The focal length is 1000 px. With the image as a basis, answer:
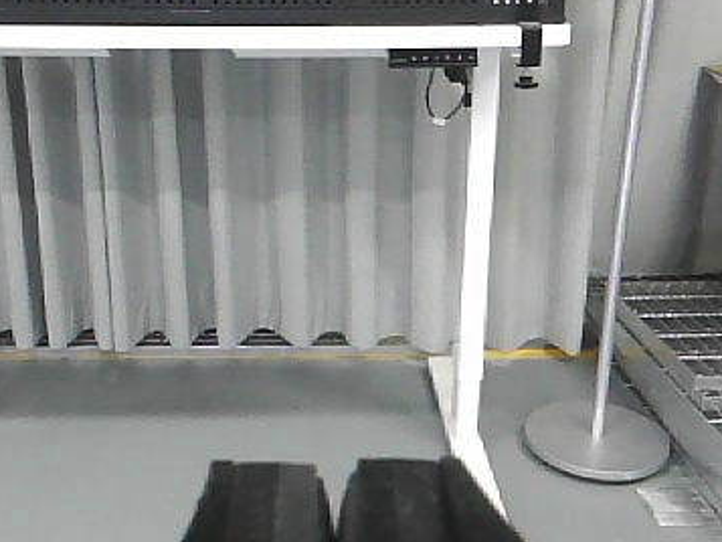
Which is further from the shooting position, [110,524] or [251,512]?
[110,524]

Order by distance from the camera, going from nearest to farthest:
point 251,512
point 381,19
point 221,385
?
point 251,512 → point 381,19 → point 221,385

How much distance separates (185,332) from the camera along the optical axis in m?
2.29

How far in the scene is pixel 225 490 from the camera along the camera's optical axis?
0.10m

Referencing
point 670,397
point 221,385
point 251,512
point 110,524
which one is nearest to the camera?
point 251,512

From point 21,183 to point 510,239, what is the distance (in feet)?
3.56

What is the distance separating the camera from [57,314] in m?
2.25

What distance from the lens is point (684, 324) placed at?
2069 mm

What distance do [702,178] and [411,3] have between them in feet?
4.12

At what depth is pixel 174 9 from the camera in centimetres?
136.7

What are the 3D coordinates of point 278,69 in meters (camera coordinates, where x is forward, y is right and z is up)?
(2.066, -0.171, 0.417)

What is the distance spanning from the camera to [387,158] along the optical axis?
2.19 meters

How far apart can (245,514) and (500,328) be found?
2276 mm

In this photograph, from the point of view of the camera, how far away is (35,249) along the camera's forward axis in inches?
87.06

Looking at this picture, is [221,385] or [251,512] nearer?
[251,512]

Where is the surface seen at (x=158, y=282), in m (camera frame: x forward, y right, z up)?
(2.270, -0.461, -0.026)

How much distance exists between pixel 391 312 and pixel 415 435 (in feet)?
1.32

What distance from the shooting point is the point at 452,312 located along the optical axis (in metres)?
2.32

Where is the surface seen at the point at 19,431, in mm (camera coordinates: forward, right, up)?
(1986, -681, -322)

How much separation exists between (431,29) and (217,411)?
100.3 cm

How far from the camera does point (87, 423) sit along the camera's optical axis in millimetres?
2014

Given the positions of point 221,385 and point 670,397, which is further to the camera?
point 221,385

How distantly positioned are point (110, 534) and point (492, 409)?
2.764 feet
